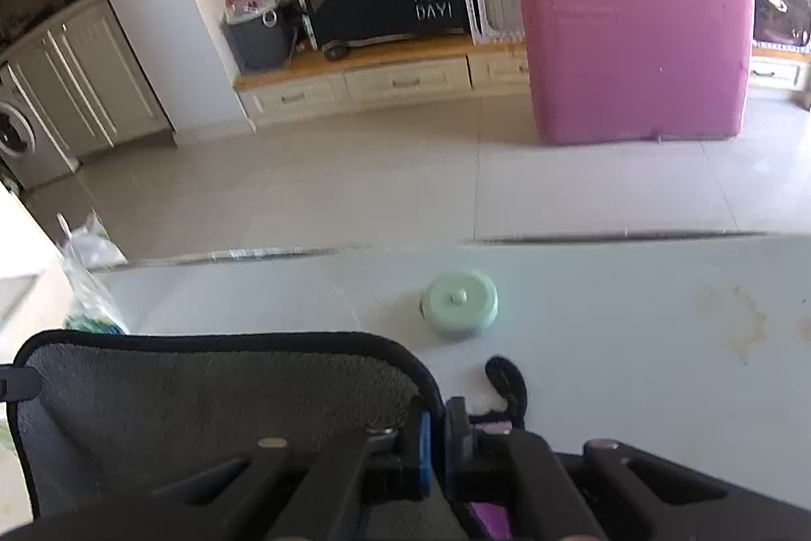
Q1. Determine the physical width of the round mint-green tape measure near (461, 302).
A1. 0.051 meters

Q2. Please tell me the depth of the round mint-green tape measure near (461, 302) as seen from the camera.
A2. 0.323 meters

